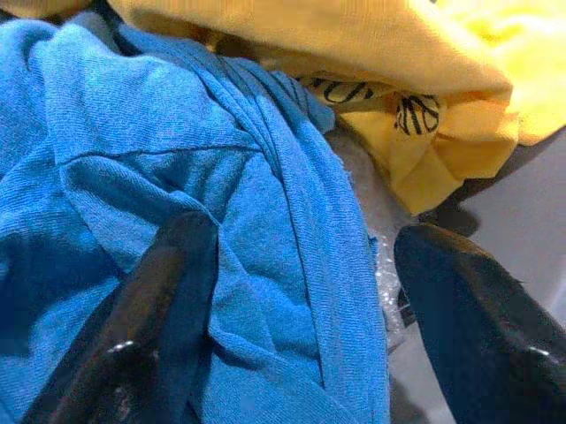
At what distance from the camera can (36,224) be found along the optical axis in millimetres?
85

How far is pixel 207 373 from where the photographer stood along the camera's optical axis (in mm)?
92

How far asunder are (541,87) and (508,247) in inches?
3.60

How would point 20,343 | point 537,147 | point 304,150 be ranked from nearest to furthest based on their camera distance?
point 20,343
point 304,150
point 537,147

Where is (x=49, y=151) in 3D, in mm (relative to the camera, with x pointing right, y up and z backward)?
(-59, 16, -90)

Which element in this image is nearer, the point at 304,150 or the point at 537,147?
the point at 304,150

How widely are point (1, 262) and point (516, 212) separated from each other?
239 mm

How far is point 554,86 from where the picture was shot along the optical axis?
19.4 cm

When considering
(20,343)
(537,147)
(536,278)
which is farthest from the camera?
(537,147)

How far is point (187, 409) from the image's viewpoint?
0.295 feet

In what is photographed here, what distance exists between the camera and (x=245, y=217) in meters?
0.104

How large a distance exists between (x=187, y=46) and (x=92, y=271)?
3.10 inches

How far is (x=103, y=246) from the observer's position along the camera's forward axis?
95 millimetres

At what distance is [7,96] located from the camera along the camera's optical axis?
3.63 inches

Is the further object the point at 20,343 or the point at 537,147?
the point at 537,147

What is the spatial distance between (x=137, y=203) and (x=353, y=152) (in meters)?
0.153

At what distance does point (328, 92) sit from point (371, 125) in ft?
0.147

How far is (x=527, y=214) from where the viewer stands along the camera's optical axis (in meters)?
0.202

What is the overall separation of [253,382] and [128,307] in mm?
43

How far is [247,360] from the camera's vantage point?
92 mm

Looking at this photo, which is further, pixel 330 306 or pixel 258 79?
pixel 258 79

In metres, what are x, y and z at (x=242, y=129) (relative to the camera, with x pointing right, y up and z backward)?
(-0.013, 0.026, -0.111)

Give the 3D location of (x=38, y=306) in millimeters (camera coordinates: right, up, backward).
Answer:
(-64, -24, -92)
